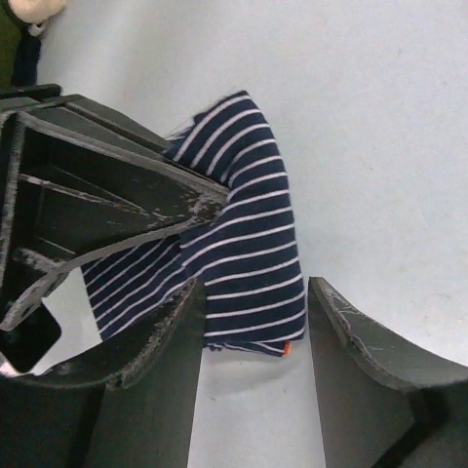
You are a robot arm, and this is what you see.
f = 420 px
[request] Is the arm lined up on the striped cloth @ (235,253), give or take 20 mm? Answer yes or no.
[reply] yes
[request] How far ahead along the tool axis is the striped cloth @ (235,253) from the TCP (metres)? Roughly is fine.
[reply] Roughly 0.02 m ahead of the tips.
